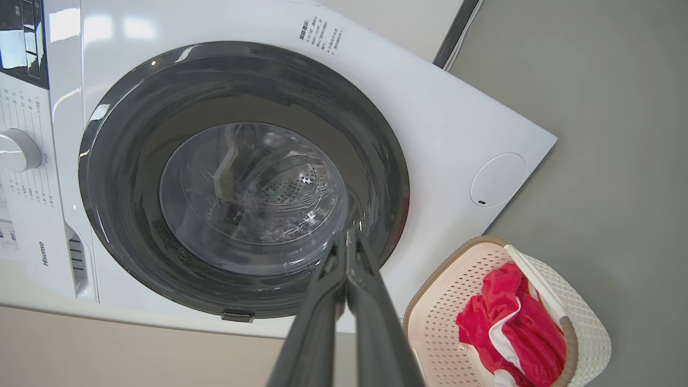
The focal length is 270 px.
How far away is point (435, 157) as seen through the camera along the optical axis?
426mm

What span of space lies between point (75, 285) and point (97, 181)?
0.967 ft

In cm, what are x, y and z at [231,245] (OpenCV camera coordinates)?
(-21.3, 9.6, 49.8)

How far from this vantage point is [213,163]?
407mm

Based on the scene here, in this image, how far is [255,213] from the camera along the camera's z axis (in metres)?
0.479

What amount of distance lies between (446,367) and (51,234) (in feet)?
2.390

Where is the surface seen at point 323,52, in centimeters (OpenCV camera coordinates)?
(-2.5, -17.7, 32.4)

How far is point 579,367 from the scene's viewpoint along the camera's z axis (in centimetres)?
25.8

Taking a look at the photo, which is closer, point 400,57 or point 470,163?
point 400,57

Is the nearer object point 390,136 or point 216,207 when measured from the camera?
point 390,136

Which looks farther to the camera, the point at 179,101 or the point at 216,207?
the point at 216,207

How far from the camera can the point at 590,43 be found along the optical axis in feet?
1.473

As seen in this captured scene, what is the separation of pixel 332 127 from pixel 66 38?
31.9 centimetres

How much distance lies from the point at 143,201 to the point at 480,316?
0.610 m

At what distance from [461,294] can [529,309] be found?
13.5 centimetres

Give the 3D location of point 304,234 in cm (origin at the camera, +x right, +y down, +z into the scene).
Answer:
(-7.6, 7.6, 51.1)

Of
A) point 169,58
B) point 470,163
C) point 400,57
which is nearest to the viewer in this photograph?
point 169,58

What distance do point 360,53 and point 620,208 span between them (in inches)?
16.94

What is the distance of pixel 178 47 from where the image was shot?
29.6 cm

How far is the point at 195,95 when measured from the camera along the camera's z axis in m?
0.303

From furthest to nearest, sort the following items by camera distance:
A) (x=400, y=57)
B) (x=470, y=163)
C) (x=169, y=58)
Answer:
1. (x=470, y=163)
2. (x=400, y=57)
3. (x=169, y=58)

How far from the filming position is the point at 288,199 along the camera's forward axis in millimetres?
474

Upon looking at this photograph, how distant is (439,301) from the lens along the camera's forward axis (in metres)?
0.517
